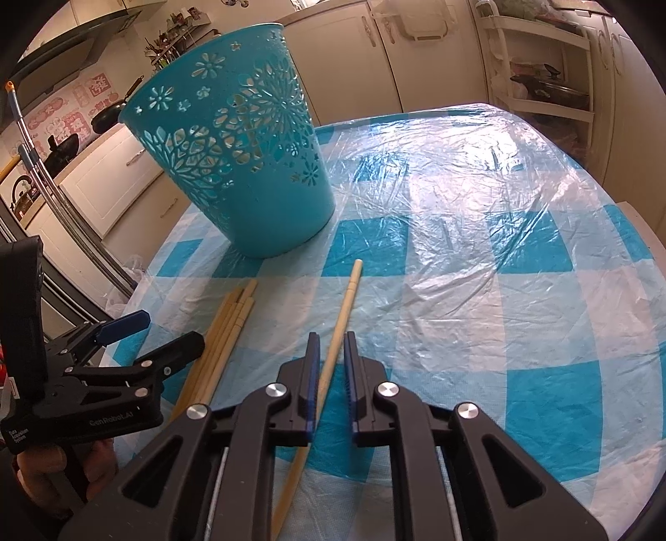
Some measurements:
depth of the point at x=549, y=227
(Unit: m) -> Roughly 0.125 m.
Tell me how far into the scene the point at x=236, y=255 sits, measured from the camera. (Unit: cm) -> Roughly 22.0 cm.
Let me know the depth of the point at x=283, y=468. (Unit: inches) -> Roughly 3.8 in.
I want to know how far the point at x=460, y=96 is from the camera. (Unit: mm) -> Roughly 711 mm.
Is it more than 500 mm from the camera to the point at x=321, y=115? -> Yes.
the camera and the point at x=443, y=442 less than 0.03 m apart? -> No.
